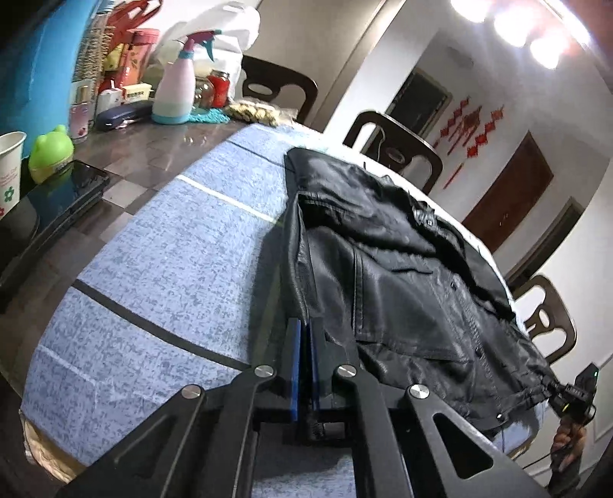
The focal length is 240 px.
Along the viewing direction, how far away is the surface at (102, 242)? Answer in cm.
13.6 centimetres
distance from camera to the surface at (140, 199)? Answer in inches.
7.3 inches
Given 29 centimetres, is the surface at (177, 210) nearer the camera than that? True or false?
true
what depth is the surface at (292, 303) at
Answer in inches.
5.5 inches
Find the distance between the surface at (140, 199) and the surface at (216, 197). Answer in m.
0.080 metres
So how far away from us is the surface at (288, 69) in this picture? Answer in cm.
62.8 centimetres
